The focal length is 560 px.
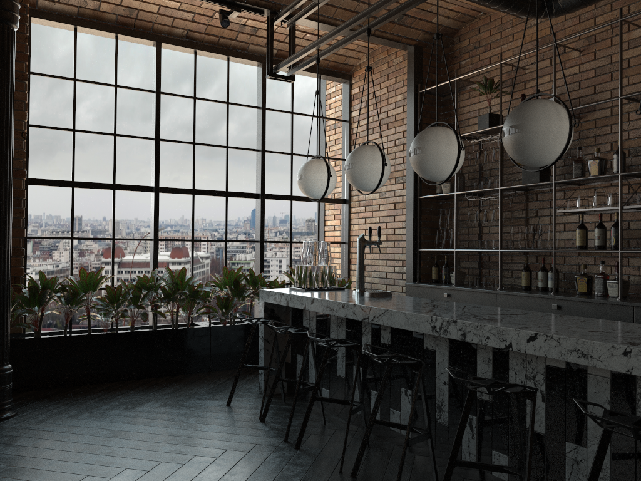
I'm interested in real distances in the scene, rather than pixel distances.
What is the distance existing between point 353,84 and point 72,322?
433cm

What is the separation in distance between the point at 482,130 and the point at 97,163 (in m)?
3.82

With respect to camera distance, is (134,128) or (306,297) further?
(134,128)

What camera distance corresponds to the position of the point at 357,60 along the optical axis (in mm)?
6953

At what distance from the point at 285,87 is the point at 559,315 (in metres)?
4.69

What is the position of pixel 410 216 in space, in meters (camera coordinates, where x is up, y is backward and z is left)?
(0.26, -6.08, -0.98)

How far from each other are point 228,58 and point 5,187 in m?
3.11

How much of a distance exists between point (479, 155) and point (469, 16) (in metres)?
1.58

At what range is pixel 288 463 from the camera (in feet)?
10.6

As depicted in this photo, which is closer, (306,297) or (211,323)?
(306,297)

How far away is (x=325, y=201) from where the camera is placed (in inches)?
275

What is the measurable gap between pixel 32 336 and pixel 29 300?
0.44m

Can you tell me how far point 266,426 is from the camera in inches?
153

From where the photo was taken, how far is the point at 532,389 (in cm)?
221

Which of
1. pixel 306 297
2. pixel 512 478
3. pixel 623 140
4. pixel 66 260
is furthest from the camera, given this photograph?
pixel 66 260

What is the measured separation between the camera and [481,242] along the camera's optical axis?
5.37 metres

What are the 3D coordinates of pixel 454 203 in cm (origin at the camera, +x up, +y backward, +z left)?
(41, -607, -147)

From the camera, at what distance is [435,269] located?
19.6 ft

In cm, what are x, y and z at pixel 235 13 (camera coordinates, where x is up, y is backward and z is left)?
(206, -503, 77)

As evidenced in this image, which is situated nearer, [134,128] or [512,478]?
[512,478]

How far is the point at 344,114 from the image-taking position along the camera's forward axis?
7.18m

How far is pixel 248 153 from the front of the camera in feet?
21.3

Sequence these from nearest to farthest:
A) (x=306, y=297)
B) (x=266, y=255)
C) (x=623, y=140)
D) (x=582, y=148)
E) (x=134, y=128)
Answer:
(x=306, y=297) → (x=623, y=140) → (x=582, y=148) → (x=134, y=128) → (x=266, y=255)
